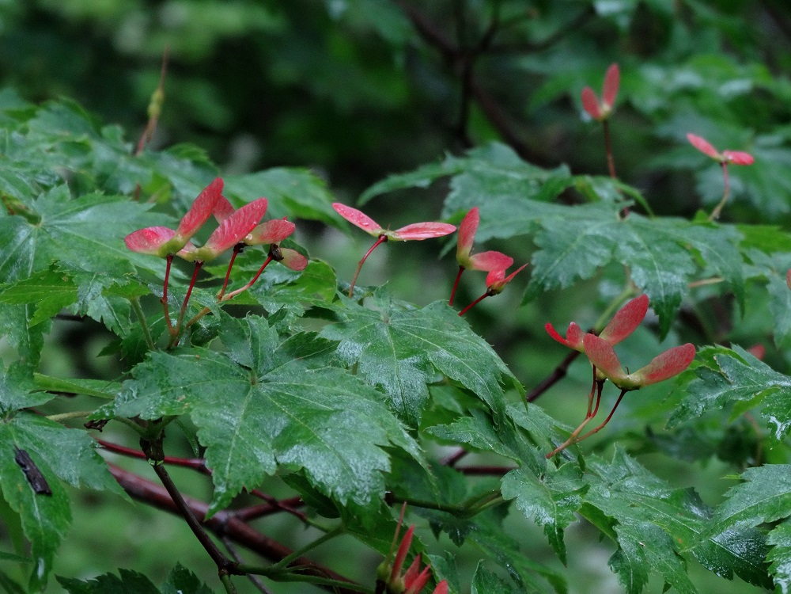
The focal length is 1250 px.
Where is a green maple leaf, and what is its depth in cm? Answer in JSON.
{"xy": [272, 414], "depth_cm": 24.6}
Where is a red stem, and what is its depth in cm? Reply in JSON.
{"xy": [167, 459], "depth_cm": 28.1}
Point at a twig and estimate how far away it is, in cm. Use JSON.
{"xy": [189, 514], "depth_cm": 26.4}
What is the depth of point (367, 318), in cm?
27.0
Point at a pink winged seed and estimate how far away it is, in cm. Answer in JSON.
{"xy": [233, 229], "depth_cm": 25.0}
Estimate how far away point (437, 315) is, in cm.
27.5
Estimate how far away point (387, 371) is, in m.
0.257
